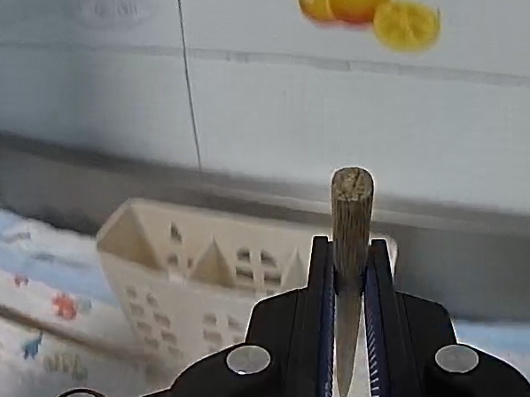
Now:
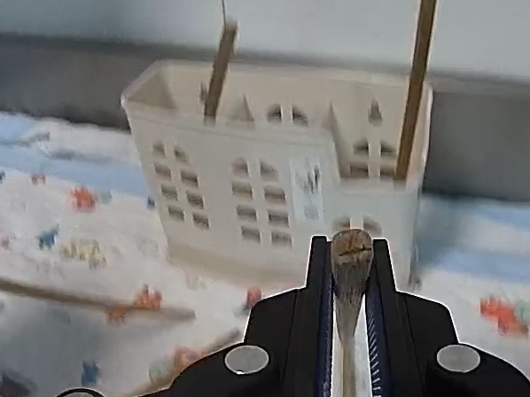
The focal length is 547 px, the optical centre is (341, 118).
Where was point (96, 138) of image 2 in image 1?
[75, 244]
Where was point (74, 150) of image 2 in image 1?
[54, 253]
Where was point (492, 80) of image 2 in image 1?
[463, 208]
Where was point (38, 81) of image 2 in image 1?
[18, 180]
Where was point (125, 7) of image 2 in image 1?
[98, 119]
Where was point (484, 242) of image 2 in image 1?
hidden
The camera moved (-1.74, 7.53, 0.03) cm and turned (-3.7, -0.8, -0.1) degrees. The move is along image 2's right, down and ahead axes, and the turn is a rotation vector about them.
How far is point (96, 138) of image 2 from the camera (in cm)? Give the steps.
Match in image 1: (75, 244)
Lens distortion: too large to triangulate
Depth ≈ 50.8 cm
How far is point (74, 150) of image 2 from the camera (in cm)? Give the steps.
Match in image 1: (54, 253)
Lens distortion: too large to triangulate
Depth ≈ 51.4 cm
